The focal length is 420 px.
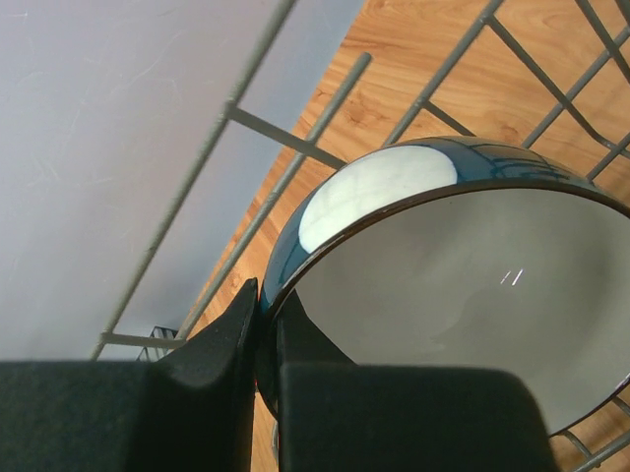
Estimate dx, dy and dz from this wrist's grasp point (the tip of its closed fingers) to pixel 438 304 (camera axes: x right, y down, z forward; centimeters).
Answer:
(6.4, 0.9, 2.3)

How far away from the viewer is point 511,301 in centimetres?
16.3

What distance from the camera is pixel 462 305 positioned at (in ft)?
0.56

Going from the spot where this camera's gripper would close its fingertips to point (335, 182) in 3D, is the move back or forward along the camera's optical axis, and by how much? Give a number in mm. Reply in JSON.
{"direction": "back", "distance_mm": 28}

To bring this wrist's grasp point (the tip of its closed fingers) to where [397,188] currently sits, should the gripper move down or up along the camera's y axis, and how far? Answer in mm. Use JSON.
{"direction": "up", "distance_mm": 30}

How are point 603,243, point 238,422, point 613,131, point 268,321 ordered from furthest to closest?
point 613,131
point 603,243
point 268,321
point 238,422

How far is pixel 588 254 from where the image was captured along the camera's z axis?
0.461 ft

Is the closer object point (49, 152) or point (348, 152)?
point (348, 152)

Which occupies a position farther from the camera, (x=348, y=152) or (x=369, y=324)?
(x=348, y=152)

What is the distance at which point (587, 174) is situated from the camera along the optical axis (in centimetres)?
28.5

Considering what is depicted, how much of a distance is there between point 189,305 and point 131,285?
0.57 m

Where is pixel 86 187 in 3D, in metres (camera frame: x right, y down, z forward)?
(-0.307, -0.065, 0.546)

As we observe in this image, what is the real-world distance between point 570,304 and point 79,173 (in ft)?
1.84

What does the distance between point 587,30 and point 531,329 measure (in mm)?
262

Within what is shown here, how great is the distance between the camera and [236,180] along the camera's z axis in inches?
24.95

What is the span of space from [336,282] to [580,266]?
0.267 ft

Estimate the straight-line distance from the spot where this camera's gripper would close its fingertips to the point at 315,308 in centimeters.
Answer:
1.8

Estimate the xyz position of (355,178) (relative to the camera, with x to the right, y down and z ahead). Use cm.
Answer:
(1.1, -1.6, 11.5)

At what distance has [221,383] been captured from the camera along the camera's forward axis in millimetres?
61

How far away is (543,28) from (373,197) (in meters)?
0.32

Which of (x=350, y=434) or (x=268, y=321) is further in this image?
(x=268, y=321)

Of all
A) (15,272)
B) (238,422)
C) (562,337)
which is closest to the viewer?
(238,422)

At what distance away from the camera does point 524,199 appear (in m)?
0.14

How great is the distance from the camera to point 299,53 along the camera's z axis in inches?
22.92

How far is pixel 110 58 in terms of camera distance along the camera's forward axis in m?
0.48

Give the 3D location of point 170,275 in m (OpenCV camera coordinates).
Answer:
(-0.233, 0.064, 0.671)

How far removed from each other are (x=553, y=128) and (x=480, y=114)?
0.06 m
